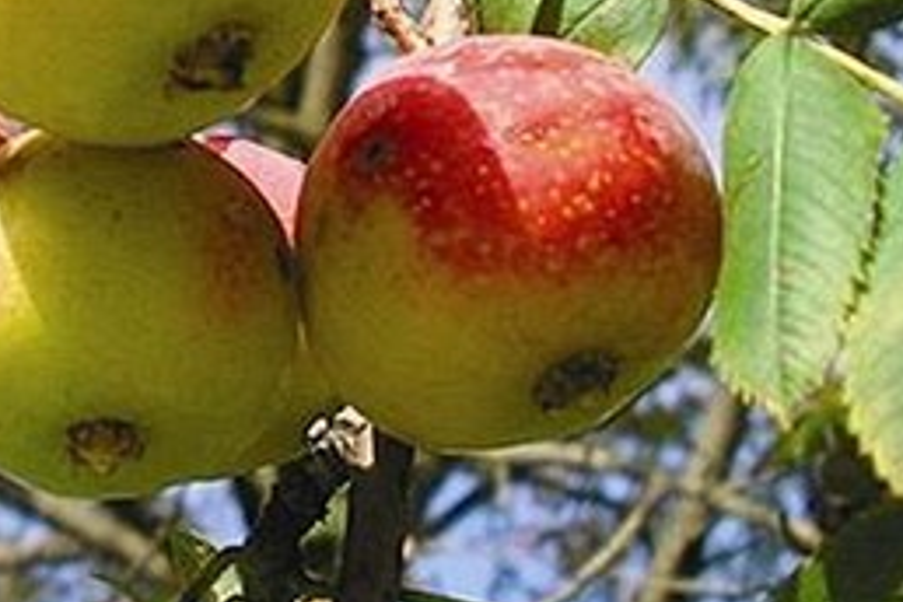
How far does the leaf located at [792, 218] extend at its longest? 2.4 cm
